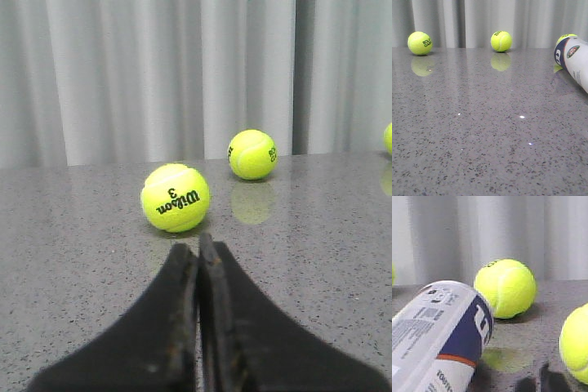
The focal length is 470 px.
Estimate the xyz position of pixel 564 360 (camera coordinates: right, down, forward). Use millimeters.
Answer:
(57, 51, 358)

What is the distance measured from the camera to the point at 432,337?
30.8 cm

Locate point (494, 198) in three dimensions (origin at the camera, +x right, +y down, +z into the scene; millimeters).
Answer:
(6, -132, 651)

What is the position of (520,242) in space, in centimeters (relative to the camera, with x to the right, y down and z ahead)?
(4.4, -7.5, 68.3)

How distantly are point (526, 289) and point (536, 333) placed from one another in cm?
5.1

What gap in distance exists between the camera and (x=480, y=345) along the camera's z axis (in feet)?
1.20

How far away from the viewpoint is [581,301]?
22.21 inches

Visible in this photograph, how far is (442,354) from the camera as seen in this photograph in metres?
0.30

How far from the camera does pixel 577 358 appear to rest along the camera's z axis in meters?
0.34

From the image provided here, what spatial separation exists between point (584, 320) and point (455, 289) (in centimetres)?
11.3

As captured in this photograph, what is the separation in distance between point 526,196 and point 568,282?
5.47 inches

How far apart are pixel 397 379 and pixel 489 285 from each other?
0.828 ft

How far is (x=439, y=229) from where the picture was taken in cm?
68.6

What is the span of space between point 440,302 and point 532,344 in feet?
0.41

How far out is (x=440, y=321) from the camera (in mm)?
333

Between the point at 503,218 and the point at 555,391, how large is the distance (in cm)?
57.2

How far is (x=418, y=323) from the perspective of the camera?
1.057ft

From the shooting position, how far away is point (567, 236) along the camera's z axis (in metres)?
0.68
